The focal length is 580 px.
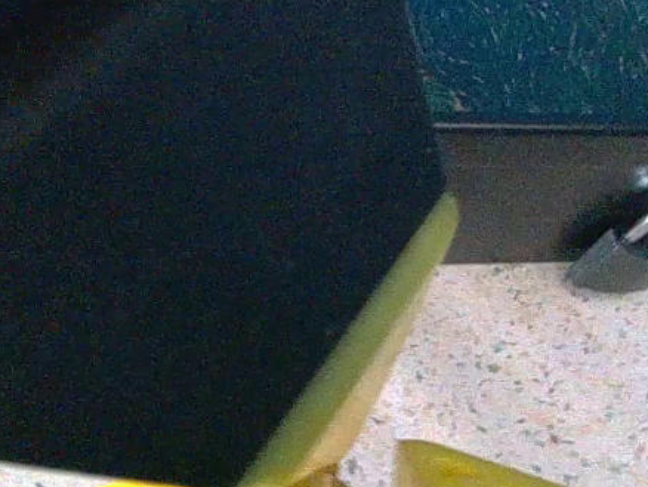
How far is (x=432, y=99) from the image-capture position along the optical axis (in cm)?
13.3

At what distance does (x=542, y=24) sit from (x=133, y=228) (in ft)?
0.457

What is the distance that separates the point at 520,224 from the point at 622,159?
4.2 centimetres

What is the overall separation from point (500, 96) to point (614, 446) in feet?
0.414

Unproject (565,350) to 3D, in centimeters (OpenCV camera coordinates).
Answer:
(8.4, 3.7, 20.1)

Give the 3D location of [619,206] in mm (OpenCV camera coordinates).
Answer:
(88, -11, 174)

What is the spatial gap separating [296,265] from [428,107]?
0.021 meters

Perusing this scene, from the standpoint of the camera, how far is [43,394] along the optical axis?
35 millimetres

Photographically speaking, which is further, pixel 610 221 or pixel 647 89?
pixel 610 221

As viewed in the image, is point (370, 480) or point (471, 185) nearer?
point (471, 185)

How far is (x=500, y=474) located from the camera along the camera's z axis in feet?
0.249

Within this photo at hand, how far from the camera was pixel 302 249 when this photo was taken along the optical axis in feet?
0.155

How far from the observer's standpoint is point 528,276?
21.2 centimetres

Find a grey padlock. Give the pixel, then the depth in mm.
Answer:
(641, 246), 181 mm

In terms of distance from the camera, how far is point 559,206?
0.171m

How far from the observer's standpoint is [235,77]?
4.1cm

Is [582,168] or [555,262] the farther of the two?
[555,262]

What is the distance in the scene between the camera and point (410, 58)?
53 millimetres
